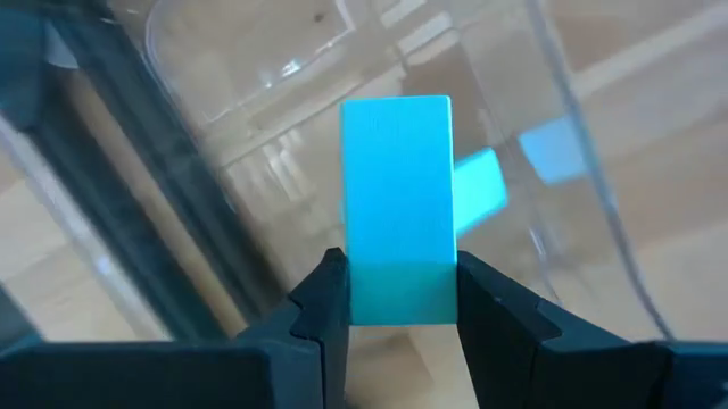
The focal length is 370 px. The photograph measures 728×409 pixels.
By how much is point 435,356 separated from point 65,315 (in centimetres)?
25.8

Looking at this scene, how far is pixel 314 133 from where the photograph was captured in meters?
0.197

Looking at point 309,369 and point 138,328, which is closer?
point 309,369

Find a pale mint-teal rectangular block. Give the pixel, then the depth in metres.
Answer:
[398, 210], 0.093 metres

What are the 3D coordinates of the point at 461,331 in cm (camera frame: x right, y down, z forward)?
(2.4, 3.1, 9.4)

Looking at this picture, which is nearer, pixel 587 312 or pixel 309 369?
pixel 309 369

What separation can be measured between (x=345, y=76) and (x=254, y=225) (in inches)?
3.94

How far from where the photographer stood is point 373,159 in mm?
93

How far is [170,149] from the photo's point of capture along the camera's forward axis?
20.2cm

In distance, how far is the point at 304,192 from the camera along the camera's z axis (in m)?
0.207

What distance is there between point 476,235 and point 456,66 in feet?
0.286

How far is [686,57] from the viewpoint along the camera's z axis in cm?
16.1

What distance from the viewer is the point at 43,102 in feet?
0.635

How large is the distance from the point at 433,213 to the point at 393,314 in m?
0.027

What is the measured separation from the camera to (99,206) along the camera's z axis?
209 mm

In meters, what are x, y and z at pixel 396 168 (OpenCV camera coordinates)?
(0.007, -0.010, 0.093)

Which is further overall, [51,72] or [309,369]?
[51,72]

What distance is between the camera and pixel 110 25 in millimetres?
189
